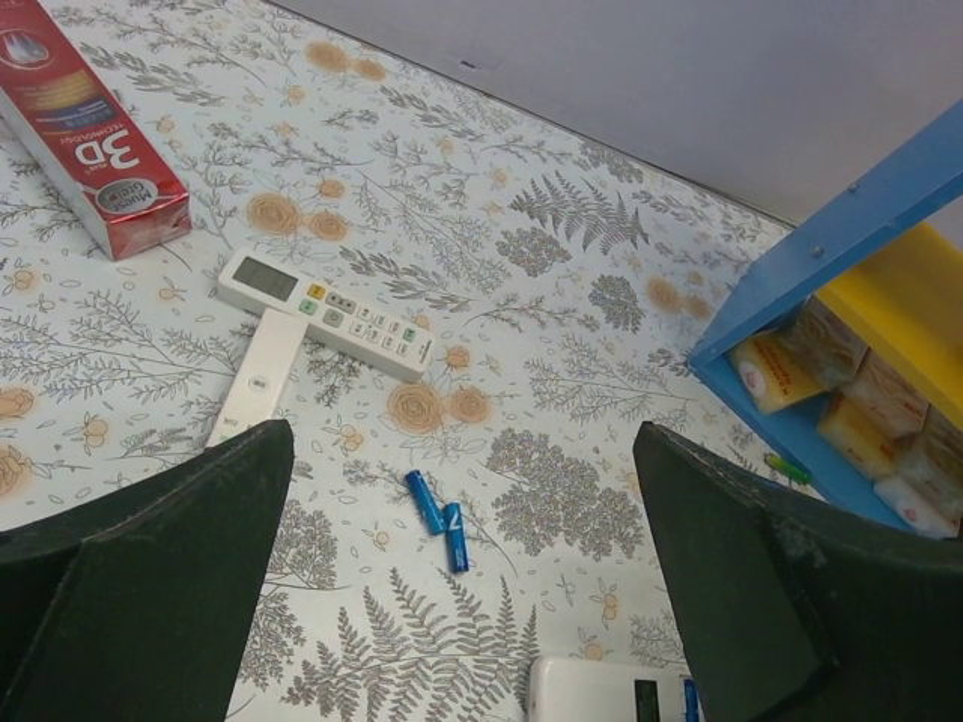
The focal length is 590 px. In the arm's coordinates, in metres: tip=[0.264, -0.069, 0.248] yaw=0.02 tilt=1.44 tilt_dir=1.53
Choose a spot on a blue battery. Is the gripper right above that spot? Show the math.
Blue battery: pixel (453, 512)
Where the gripper would land: (305, 592)
Error right in the image ≈ 0.084 m
Error up in the image ≈ 0.053 m
Image right, in the arm's axes = (cos(yaw), sin(yaw)) = (cos(0.02), sin(0.02)) = (1.000, 0.020)
Image up, in the arm's axes = (-sin(yaw), cos(yaw)) = (-0.020, 1.000)
Move = error right × image right + error up × image up = 0.084 × (1.000, 0.020) + 0.053 × (-0.020, 1.000) = (0.083, 0.055) m
Goal = tip + move = (0.264, -0.069) + (0.083, 0.055) = (0.347, -0.014) m
Length of the move = √(0.083² + 0.055²) = 0.100 m
Lined up (within 0.02 m)? 0.100 ≥ 0.02, so no
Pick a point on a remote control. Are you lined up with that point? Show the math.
Remote control: pixel (346, 322)
Where the gripper would land: (305, 592)
Error right in the image ≈ -0.001 m
Error up in the image ≈ 0.170 m
Image right, in the arm's axes = (cos(yaw), sin(yaw)) = (cos(0.02), sin(0.02)) = (1.000, 0.020)
Image up, in the arm's axes = (-sin(yaw), cos(yaw)) = (-0.020, 1.000)
Move = error right × image right + error up × image up = -0.001 × (1.000, 0.020) + 0.170 × (-0.020, 1.000) = (-0.004, 0.170) m
Goal = tip + move = (0.264, -0.069) + (-0.004, 0.170) = (0.260, 0.101) m
Length of the move = √((-0.004)² + 0.170²) = 0.170 m
Lined up (within 0.02 m)? 0.170 ≥ 0.02, so no
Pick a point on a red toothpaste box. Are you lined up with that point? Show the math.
Red toothpaste box: pixel (128, 199)
Where the gripper would land: (305, 592)
Error right in the image ≈ -0.146 m
Error up in the image ≈ 0.212 m
Image right, in the arm's axes = (cos(yaw), sin(yaw)) = (cos(0.02), sin(0.02)) = (1.000, 0.020)
Image up, in the arm's axes = (-sin(yaw), cos(yaw)) = (-0.020, 1.000)
Move = error right × image right + error up × image up = -0.146 × (1.000, 0.020) + 0.212 × (-0.020, 1.000) = (-0.150, 0.209) m
Goal = tip + move = (0.264, -0.069) + (-0.150, 0.209) = (0.114, 0.140) m
Length of the move = √((-0.150)² + 0.209²) = 0.257 m
Lined up (within 0.02 m)? 0.257 ≥ 0.02, so no
